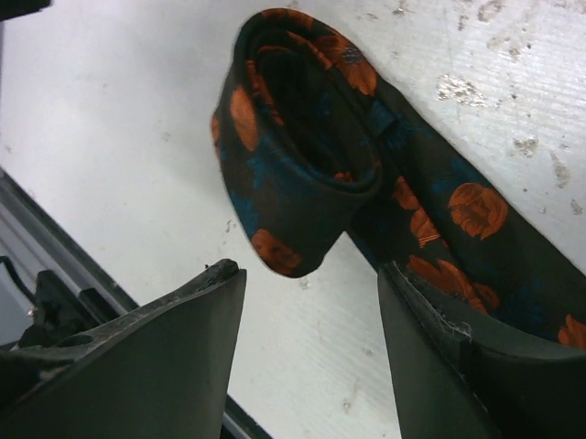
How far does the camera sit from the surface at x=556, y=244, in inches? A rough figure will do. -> 6 in
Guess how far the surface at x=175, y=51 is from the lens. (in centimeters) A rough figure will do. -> 27 cm
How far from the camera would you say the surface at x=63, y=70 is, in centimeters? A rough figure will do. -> 36 cm
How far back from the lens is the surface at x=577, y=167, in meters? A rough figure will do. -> 0.14 m
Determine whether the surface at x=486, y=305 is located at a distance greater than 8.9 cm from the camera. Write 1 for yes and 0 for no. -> 1
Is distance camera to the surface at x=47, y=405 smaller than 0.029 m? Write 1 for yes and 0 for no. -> 0
